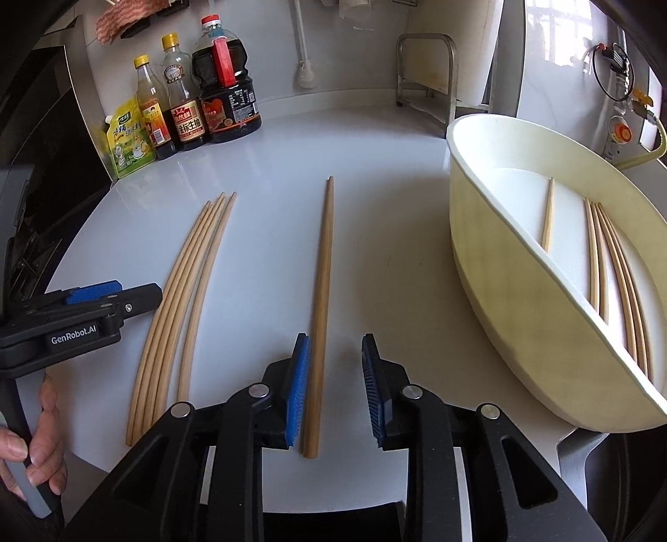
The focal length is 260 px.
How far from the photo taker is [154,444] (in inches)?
1.89

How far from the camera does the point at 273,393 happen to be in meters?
0.076

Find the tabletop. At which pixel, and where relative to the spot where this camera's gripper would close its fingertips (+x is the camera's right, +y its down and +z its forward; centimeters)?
(396, 259), offset (4.2, -5.4, 4.4)

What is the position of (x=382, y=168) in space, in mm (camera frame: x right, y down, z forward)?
(51, -125, 254)

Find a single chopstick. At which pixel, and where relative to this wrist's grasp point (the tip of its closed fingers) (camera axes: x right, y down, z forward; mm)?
[321,292], offset (-10, -31, 32)

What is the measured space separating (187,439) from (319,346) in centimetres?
9.1

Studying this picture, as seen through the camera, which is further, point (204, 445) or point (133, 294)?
point (133, 294)

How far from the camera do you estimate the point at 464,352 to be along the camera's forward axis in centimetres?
12.8

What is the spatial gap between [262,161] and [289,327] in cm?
24.5

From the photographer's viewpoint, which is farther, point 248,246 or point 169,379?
point 248,246

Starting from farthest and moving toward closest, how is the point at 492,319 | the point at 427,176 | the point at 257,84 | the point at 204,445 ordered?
the point at 257,84, the point at 427,176, the point at 492,319, the point at 204,445

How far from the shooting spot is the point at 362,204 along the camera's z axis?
0.704ft

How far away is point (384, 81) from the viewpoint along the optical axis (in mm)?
401

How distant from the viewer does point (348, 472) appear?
97 millimetres

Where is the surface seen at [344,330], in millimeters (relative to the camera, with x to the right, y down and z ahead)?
(6, 26, 144)

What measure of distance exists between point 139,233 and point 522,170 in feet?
1.440

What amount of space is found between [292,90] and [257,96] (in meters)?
0.073

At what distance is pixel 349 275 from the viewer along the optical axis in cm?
16.9

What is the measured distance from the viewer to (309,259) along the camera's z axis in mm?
180
